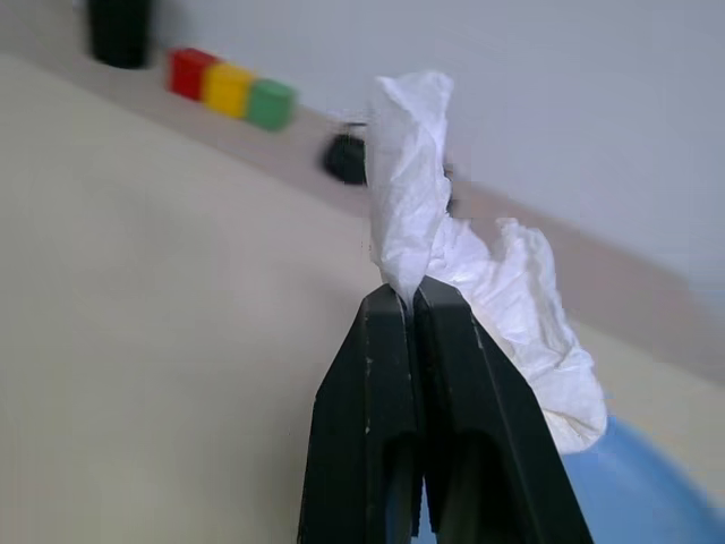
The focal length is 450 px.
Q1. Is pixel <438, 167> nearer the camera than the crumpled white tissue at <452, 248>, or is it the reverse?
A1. That's pixel <438, 167>.

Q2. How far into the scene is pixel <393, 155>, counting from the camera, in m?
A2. The depth is 0.101 meters.

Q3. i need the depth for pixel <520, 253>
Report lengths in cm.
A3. 14.1 centimeters, roughly.

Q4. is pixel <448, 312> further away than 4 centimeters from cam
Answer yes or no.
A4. Yes.

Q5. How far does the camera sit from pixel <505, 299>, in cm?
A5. Its depth is about 13.4 centimeters.

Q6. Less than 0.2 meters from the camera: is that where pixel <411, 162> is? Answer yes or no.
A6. Yes.

